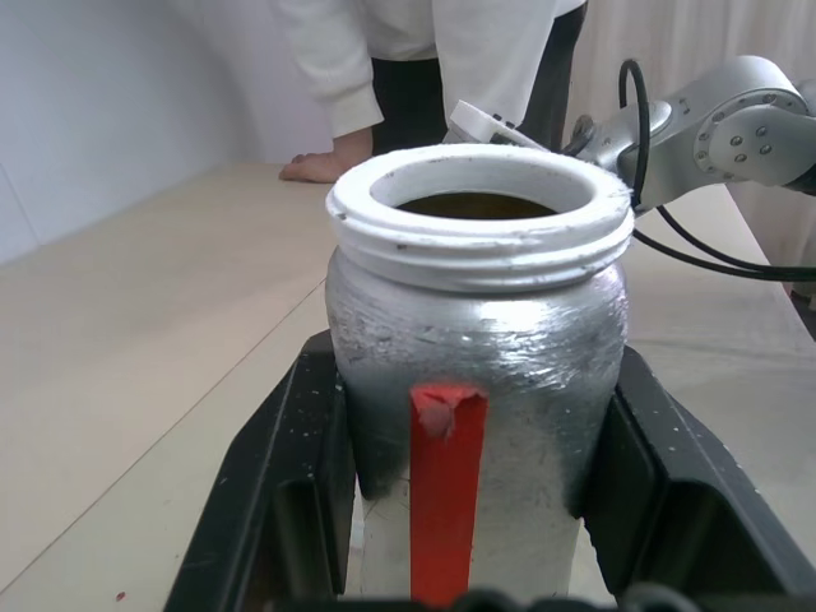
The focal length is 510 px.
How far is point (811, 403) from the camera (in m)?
0.278
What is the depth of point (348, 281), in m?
0.065
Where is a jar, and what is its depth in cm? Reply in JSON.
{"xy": [497, 313], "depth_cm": 5.8}
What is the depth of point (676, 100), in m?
0.295
